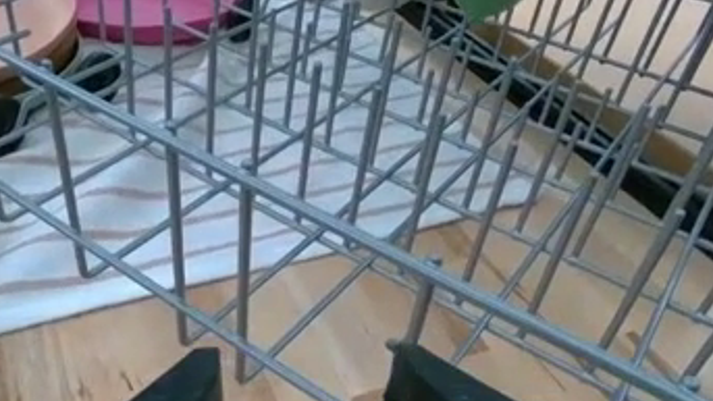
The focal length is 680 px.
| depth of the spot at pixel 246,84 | 0.566m |
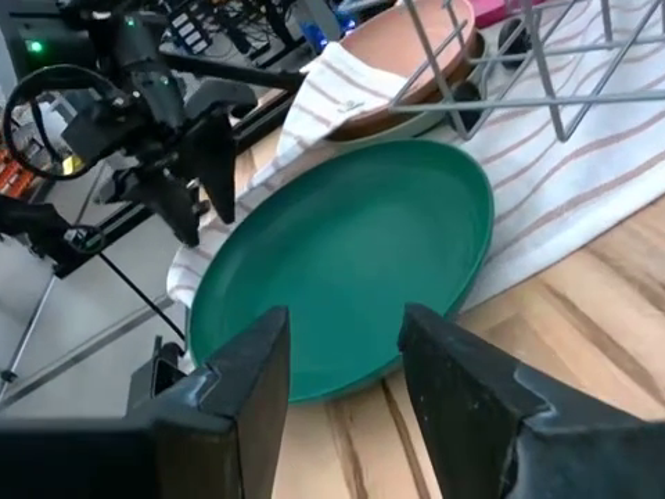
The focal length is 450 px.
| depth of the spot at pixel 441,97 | 0.402m |
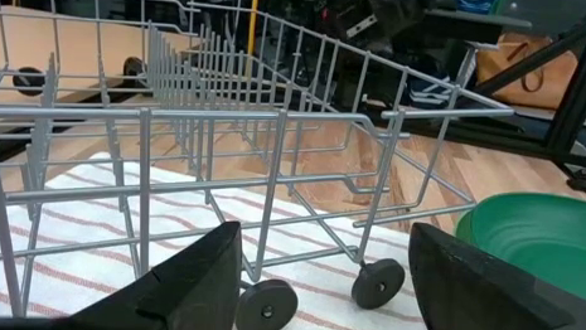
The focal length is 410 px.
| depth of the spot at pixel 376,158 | 0.574m |
